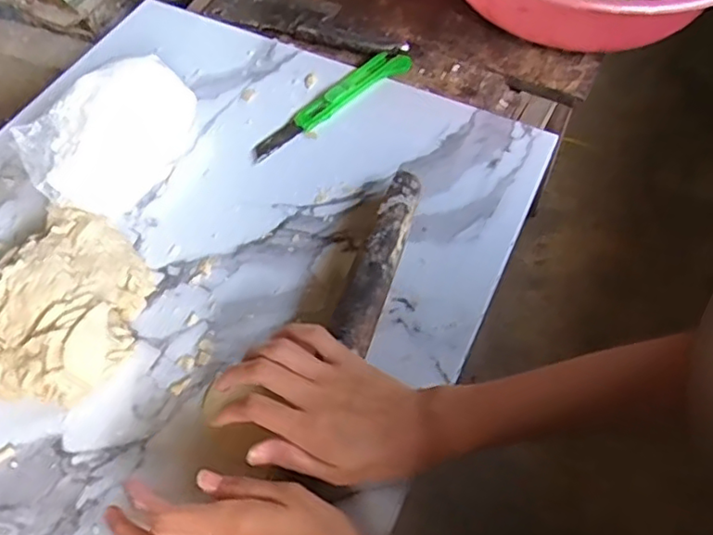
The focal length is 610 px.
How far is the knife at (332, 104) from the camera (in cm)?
61.8
